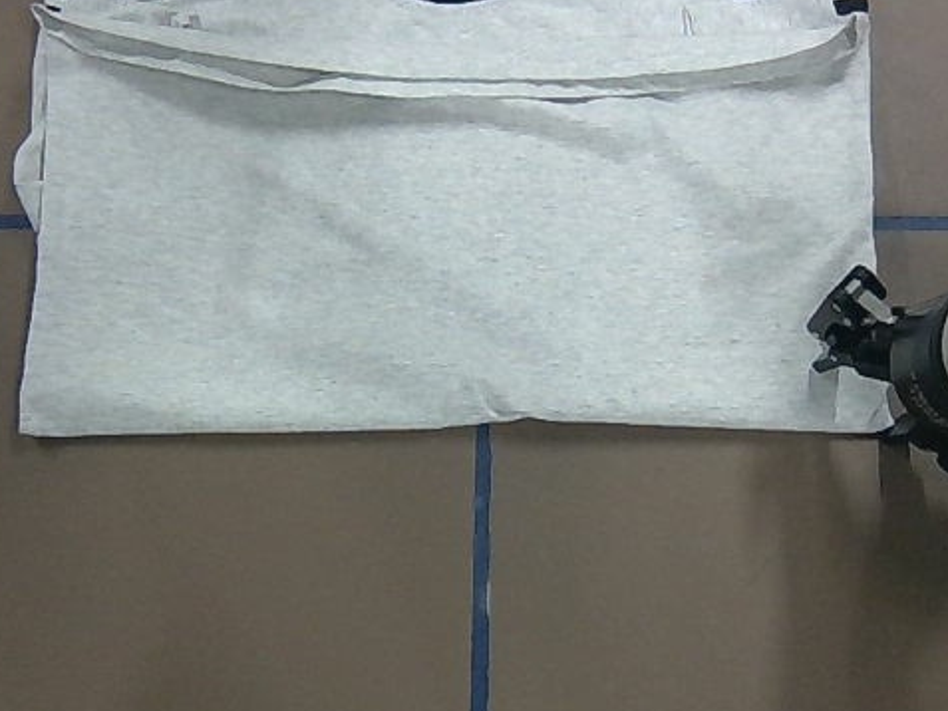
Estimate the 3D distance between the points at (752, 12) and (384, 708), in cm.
52.1
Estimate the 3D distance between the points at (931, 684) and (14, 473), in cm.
55.3
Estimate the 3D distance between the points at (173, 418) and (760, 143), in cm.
41.1
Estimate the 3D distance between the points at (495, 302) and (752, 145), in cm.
19.9
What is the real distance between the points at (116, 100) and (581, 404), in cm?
36.2
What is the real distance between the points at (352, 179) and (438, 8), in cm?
14.3
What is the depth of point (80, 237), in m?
0.87
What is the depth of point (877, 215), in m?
0.89
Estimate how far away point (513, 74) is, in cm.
91.7
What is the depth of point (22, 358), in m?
0.85
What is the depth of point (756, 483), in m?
0.84
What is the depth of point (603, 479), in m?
0.84
